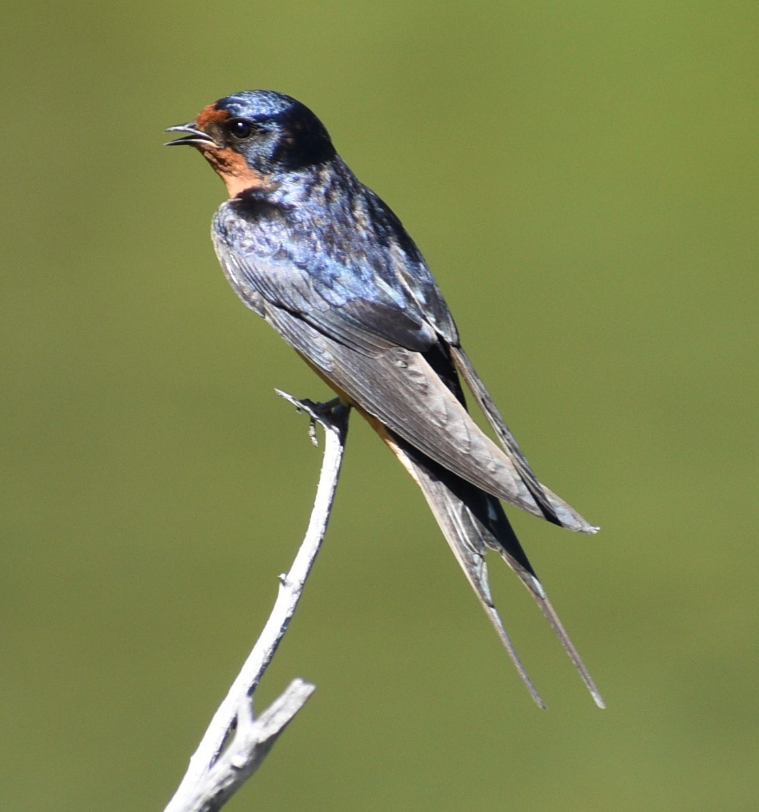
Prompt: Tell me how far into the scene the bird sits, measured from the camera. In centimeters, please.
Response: 42.5

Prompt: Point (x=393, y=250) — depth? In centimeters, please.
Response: 43.6

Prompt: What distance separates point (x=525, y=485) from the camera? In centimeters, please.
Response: 38.5

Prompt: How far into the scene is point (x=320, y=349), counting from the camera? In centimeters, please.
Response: 42.9

